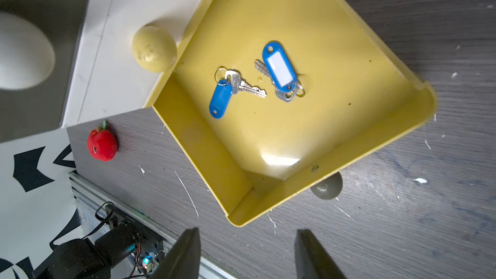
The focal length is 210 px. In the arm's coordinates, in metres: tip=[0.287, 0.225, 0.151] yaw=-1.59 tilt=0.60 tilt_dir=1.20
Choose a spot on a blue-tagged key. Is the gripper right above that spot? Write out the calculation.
Blue-tagged key: pixel (222, 92)
Going straight down, the gripper lands at: (329, 139)
Offset right in the image ≈ -0.124 m
Offset up in the image ≈ 0.032 m
Image right, in the arm's axes = (cos(yaw), sin(yaw)) = (cos(-1.59), sin(-1.59)) = (-0.019, -1.000)
Image up, in the arm's axes = (-sin(yaw), cos(yaw)) = (1.000, -0.019)
Move = offset right · image right + offset up · image up = -0.124 · (-0.019, -1.000) + 0.032 · (1.000, -0.019) = (0.034, 0.123) m
New position = tip + move = (0.287, 0.225) + (0.034, 0.123) = (0.321, 0.348) m
Length of the move = √(0.034² + 0.123²) = 0.128 m
Lined up (within 0.02 m)? 0.128 ≥ 0.02, so no
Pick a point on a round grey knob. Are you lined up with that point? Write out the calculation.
Round grey knob: pixel (328, 188)
Going straight down, the gripper lands at: (329, 139)
Offset right in the image ≈ 0.010 m
Offset up in the image ≈ -0.026 m
Image right, in the arm's axes = (cos(yaw), sin(yaw)) = (cos(-1.59), sin(-1.59)) = (-0.019, -1.000)
Image up, in the arm's axes = (-sin(yaw), cos(yaw)) = (1.000, -0.019)
Move = offset right · image right + offset up · image up = 0.010 · (-0.019, -1.000) + (-0.026) · (1.000, -0.019) = (-0.026, -0.010) m
New position = tip + move = (0.287, 0.225) + (-0.026, -0.010) = (0.261, 0.215) m
Length of the move = √((-0.026)² + (-0.010)²) = 0.028 m
Lined up (within 0.02 m)? 0.028 ≥ 0.02, so no
